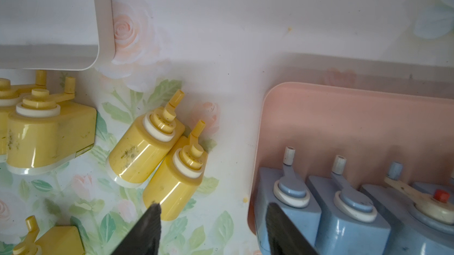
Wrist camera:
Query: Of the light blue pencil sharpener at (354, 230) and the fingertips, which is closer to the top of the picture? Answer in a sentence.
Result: The fingertips are nearer the top of the picture than the light blue pencil sharpener at (354, 230).
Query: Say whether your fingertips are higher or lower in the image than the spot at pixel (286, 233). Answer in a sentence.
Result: The fingertips are higher in the image.
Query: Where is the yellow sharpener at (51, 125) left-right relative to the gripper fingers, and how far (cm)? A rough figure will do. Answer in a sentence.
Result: The sideways correction needed to align the end effector with the yellow sharpener at (51, 125) is 18cm left.
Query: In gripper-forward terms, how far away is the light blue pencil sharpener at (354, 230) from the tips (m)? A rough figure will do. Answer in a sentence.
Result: The forward offset of the light blue pencil sharpener at (354, 230) from the gripper's fingertips along the gripper's axis is 0.04m.
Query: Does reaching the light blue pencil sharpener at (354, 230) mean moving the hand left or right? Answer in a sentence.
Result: Compared with the jaws, the light blue pencil sharpener at (354, 230) is off to the right.
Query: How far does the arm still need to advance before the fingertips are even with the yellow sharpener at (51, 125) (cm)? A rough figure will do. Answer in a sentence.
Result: Along the gripper's pointing direction, the yellow sharpener at (51, 125) lies ahead of the fingertips by 10cm.
